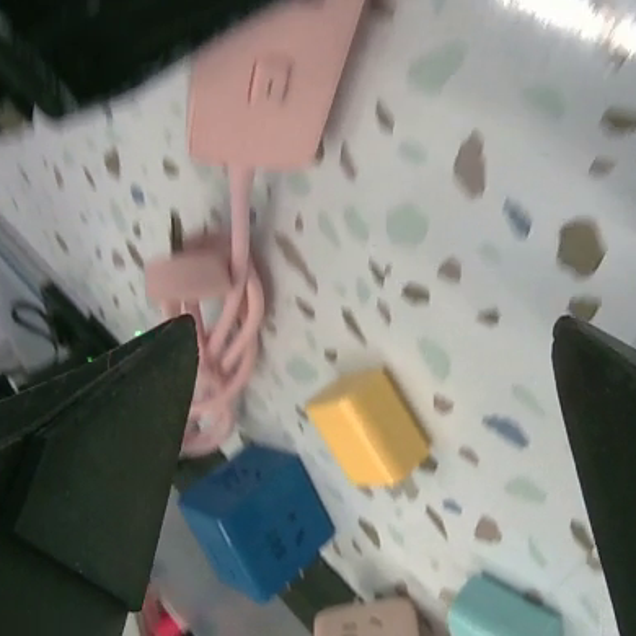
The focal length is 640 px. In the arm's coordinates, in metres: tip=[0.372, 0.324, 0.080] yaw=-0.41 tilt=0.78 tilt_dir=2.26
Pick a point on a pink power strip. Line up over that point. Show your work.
Pink power strip: pixel (263, 88)
Where the gripper would land: (524, 226)
Offset right in the image: about -0.075 m
Offset up in the image: about 0.034 m
Image right, in the arm's axes = (cos(yaw), sin(yaw)) = (cos(-0.41), sin(-0.41)) = (0.917, -0.399)
Image up, in the arm's axes = (-sin(yaw), cos(yaw)) = (0.399, 0.917)
Move = offset right * image right + offset up * image up = -0.075 * (0.917, -0.399) + 0.034 * (0.399, 0.917) = (-0.055, 0.061) m
Goal = tip + move = (0.372, 0.324) + (-0.055, 0.061) = (0.317, 0.385) m
Length of the move = sqrt((-0.055)^2 + 0.061^2) = 0.082 m
Lined up before the move (within 0.02 m)? 0.082 >= 0.02, so no
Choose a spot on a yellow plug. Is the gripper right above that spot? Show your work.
Yellow plug: pixel (361, 415)
Where the gripper would land: (524, 226)
Offset right in the image: about -0.052 m
Offset up in the image: about -0.099 m
Image right, in the arm's axes = (cos(yaw), sin(yaw)) = (cos(-0.41), sin(-0.41)) = (0.917, -0.399)
Image up, in the arm's axes = (-sin(yaw), cos(yaw)) = (0.399, 0.917)
Move = offset right * image right + offset up * image up = -0.052 * (0.917, -0.399) + (-0.099) * (0.399, 0.917) = (-0.087, -0.070) m
Goal = tip + move = (0.372, 0.324) + (-0.087, -0.070) = (0.285, 0.254) m
Length of the move = sqrt((-0.087)^2 + (-0.070)^2) = 0.112 m
Lined up (within 0.02 m)? 0.112 >= 0.02, so no
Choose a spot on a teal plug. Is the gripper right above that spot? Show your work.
Teal plug: pixel (488, 610)
Where the gripper would land: (524, 226)
Offset right in the image: about 0.011 m (as if seen from straight overhead; perspective puts the point's pixel left of the landing spot)
Offset up in the image: about -0.182 m
Image right, in the arm's axes = (cos(yaw), sin(yaw)) = (cos(-0.41), sin(-0.41)) = (0.917, -0.399)
Image up, in the arm's axes = (-sin(yaw), cos(yaw)) = (0.399, 0.917)
Move = offset right * image right + offset up * image up = 0.011 * (0.917, -0.399) + (-0.182) * (0.399, 0.917) = (-0.063, -0.171) m
Goal = tip + move = (0.372, 0.324) + (-0.063, -0.171) = (0.309, 0.153) m
Length of the move = sqrt((-0.063)^2 + (-0.171)^2) = 0.182 m
Lined up (within 0.02 m)? 0.182 >= 0.02, so no
